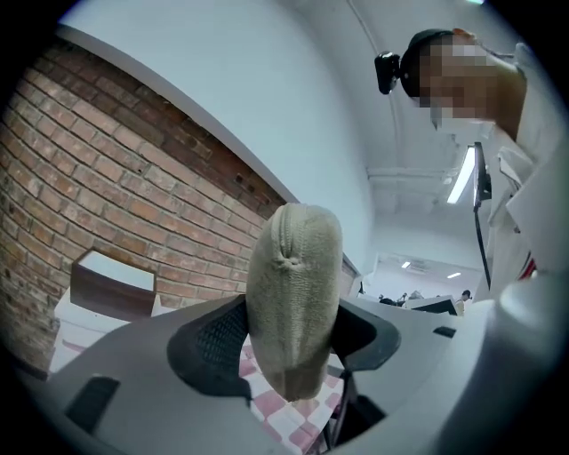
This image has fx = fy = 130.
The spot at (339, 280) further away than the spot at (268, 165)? No.
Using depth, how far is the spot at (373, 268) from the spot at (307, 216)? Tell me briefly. About 350.9 centimetres.
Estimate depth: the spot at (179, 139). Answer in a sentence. Its depth is about 35.3 centimetres.
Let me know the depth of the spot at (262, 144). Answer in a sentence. It's about 46.0 centimetres away.
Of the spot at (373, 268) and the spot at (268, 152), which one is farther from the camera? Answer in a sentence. The spot at (373, 268) is deeper.
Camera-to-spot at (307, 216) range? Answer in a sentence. The camera is 6.8 centimetres from the spot at (307, 216).
